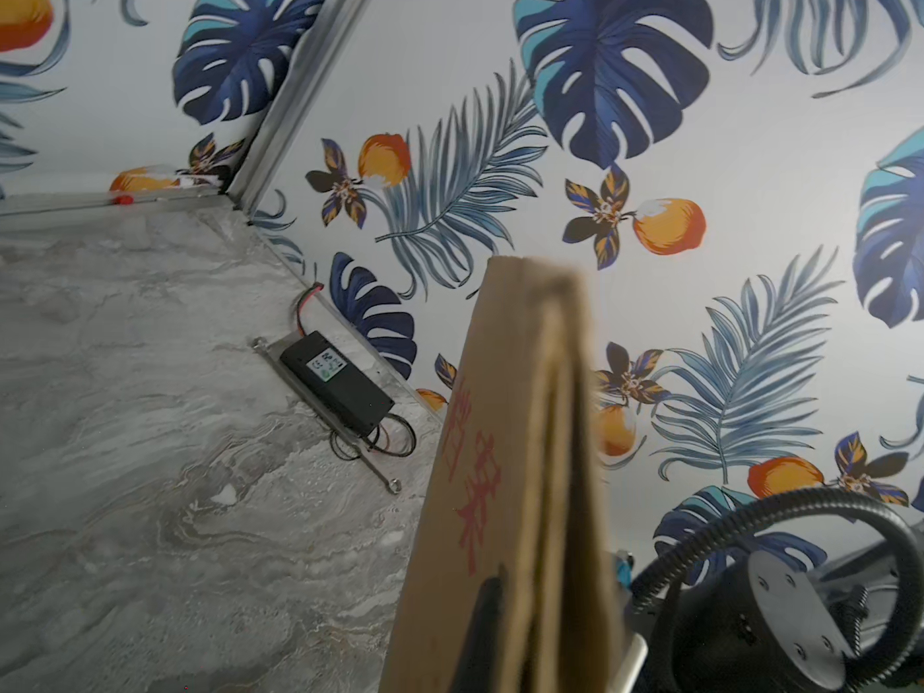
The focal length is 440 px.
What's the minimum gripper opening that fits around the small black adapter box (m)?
Somewhere near 0.064 m.
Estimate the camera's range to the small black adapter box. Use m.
Roughly 0.554 m from the viewpoint.
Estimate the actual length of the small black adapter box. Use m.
Around 0.139 m long.
